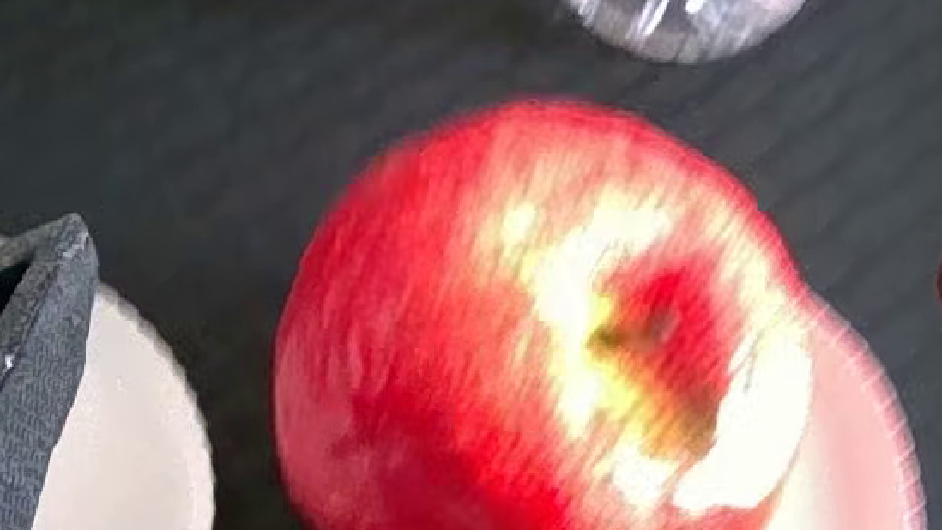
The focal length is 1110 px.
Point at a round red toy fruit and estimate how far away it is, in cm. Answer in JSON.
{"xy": [546, 354], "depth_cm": 13.5}
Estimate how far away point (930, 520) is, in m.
0.213
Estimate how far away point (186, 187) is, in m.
0.237
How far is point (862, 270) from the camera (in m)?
0.236
